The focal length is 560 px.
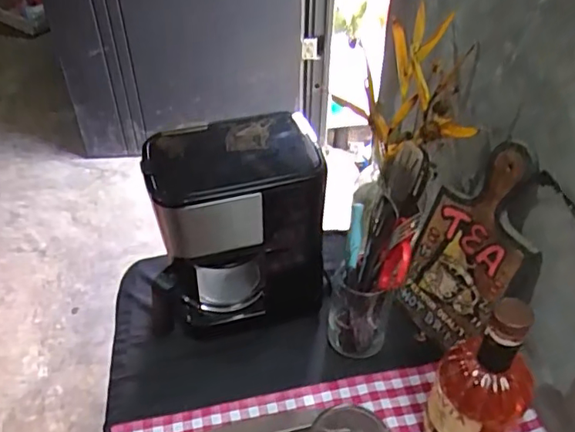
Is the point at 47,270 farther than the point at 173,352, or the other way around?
the point at 47,270

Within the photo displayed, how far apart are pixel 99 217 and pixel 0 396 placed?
646 mm

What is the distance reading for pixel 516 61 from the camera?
23.97 inches

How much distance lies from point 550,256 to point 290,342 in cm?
33.3

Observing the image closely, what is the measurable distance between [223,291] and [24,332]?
979mm

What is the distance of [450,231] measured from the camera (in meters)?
0.683

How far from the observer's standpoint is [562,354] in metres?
0.596

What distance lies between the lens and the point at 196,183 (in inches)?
23.27

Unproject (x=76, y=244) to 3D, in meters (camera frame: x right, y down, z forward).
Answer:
(-0.658, 0.090, 1.742)

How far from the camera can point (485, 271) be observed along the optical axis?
649 millimetres

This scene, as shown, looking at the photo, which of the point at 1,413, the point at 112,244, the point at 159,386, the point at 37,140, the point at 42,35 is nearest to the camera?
the point at 159,386

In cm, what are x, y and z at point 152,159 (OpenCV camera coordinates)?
(-14.9, -6.3, 61.9)

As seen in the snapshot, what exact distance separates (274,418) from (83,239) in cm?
128.0

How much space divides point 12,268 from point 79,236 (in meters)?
0.217

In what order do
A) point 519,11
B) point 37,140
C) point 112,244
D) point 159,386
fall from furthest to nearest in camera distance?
point 37,140 > point 112,244 > point 159,386 > point 519,11

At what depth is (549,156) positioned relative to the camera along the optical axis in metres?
0.564

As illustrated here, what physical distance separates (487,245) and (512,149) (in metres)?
0.114

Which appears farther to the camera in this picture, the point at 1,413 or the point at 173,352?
the point at 1,413

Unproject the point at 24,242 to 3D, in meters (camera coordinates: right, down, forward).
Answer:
(-0.795, 0.080, 1.686)

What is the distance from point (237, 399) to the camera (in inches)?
26.66

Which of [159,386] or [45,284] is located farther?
[45,284]

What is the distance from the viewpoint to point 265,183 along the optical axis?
1.926 feet

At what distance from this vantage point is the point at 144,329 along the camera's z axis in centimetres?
73.9
